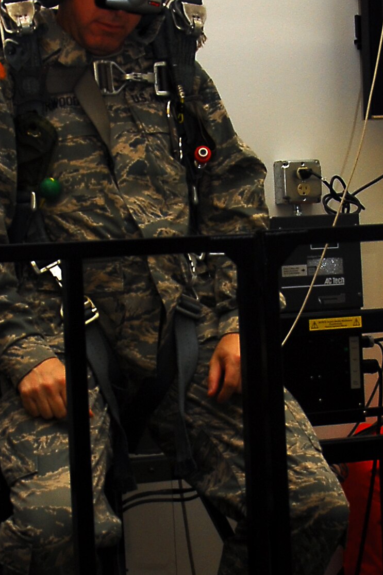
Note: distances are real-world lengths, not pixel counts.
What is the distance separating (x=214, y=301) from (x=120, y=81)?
481mm

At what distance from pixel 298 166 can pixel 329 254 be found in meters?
0.41

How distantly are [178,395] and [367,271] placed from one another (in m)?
1.38

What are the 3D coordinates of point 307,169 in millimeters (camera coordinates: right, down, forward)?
(337, -344, 2929)

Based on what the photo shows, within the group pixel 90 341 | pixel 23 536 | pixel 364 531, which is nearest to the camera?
pixel 23 536

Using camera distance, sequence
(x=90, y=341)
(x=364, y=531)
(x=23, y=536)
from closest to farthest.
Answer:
(x=23, y=536) → (x=90, y=341) → (x=364, y=531)

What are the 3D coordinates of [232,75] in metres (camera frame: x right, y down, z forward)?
(0.12, -0.62, 2.92)

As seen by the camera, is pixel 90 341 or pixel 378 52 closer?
pixel 90 341

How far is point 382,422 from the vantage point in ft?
9.51

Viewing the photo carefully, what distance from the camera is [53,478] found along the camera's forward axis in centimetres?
161

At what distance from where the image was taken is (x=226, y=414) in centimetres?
184

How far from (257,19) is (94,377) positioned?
1.52 metres

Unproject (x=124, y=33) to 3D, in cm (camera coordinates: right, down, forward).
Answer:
(-14, -51, 200)

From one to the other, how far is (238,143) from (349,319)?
67cm

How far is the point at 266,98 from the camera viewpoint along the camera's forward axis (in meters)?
2.95

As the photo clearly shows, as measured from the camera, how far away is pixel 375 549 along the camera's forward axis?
2.82 meters

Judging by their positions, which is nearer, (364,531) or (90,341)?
(90,341)

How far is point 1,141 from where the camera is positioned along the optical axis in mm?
1835

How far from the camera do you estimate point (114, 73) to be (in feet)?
6.55

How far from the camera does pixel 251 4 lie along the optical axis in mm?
2919

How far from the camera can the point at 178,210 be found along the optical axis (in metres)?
1.98

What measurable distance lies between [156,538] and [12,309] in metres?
1.14
